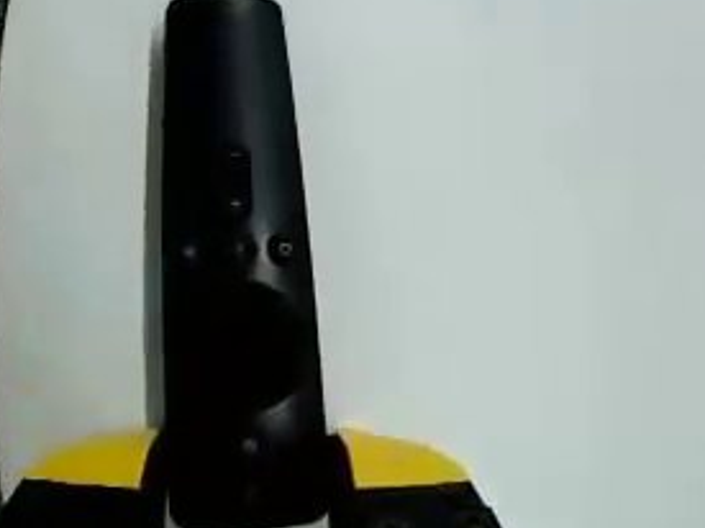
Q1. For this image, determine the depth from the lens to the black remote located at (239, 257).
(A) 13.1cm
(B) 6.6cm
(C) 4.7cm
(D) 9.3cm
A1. A

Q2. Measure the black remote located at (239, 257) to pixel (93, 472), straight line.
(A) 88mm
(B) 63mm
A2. B

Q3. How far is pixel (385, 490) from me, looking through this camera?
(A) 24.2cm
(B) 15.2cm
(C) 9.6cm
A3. C

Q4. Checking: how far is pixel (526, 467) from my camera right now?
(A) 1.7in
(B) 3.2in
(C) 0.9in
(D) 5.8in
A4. D

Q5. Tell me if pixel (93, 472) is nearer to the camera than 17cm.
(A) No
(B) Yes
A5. B

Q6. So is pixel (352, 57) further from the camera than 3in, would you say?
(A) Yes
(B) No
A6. A

